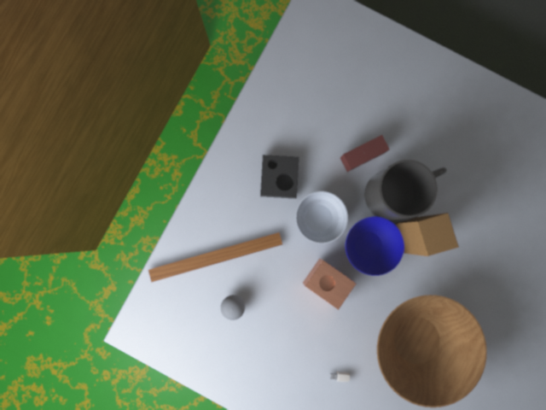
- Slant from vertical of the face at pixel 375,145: 90°
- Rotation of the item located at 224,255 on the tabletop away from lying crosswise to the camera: 16°
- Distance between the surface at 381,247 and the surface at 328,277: 0.114 m
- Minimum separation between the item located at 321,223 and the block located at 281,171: 0.012 m
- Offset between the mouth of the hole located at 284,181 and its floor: 0.020 m
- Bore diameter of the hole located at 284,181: 0.030 m
